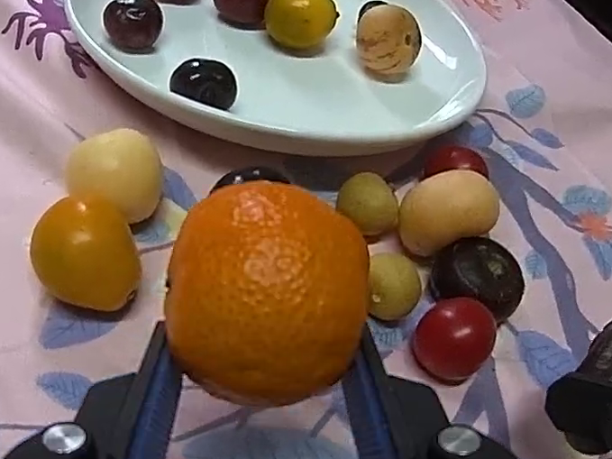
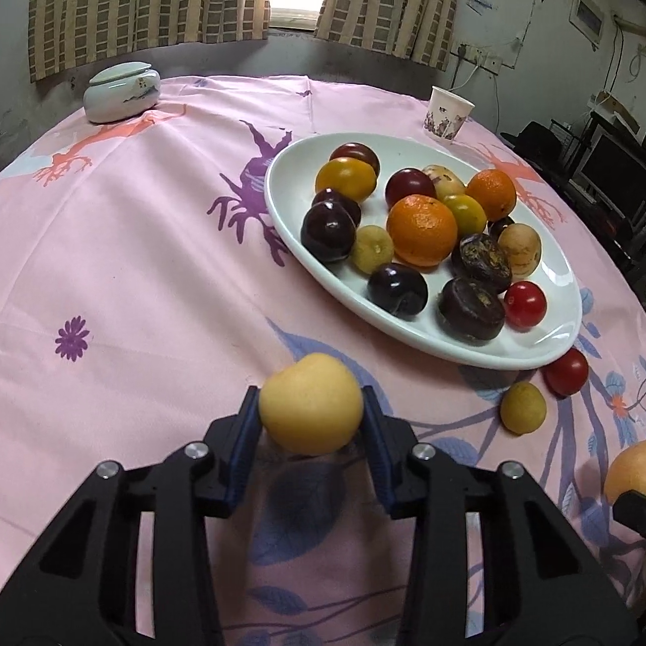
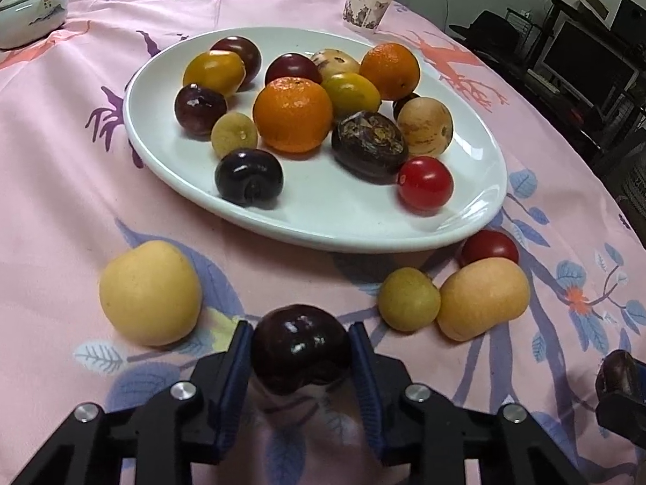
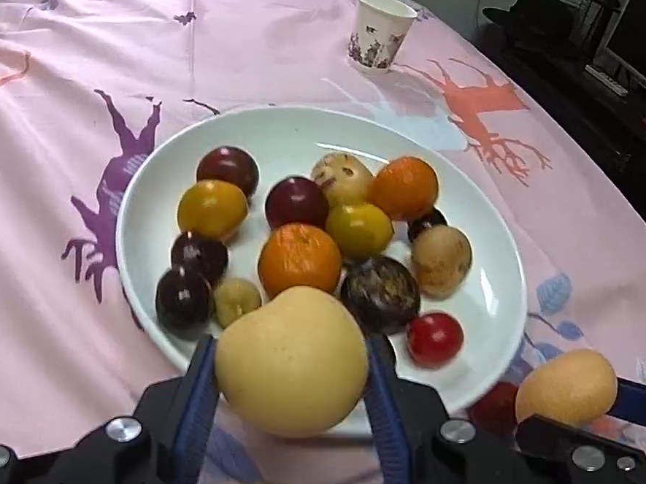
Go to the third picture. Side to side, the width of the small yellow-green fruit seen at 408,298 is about 1.0 inches.
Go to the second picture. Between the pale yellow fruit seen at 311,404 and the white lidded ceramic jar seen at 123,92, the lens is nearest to the pale yellow fruit.
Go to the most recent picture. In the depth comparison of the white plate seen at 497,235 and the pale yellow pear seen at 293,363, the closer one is the pale yellow pear.
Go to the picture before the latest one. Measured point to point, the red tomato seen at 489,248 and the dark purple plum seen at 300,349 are 4.3 inches apart.
